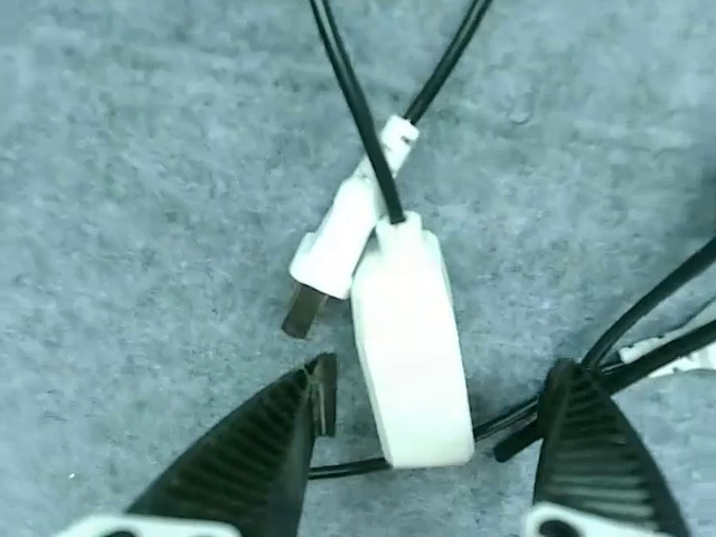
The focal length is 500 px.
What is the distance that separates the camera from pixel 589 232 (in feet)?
0.431

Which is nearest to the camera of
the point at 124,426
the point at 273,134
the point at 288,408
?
the point at 288,408

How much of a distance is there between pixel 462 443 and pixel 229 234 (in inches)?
3.14

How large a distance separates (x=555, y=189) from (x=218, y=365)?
0.353 feet

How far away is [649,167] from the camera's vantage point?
124 millimetres

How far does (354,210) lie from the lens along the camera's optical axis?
4.15 inches

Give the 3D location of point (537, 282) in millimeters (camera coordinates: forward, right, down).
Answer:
(138, 45, 4)

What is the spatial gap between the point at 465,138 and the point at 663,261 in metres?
0.063

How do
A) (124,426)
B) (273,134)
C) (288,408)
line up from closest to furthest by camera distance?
(288,408) < (273,134) < (124,426)

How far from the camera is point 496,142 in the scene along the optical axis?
0.123 meters

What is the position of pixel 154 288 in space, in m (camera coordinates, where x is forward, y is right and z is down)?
(0.142, -0.061, 0.005)

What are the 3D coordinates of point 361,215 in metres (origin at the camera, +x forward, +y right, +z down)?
(0.106, -0.002, -0.011)

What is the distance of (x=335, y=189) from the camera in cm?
12.9

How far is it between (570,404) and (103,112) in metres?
0.126

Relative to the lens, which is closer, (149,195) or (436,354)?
(436,354)

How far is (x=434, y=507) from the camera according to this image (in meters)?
0.169

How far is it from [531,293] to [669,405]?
59mm

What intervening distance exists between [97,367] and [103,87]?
0.271 ft

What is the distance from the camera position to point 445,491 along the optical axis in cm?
16.7

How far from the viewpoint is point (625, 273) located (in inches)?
5.36

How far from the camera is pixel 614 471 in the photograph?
0.086m

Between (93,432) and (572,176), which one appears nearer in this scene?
(572,176)

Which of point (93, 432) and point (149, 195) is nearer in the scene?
point (149, 195)
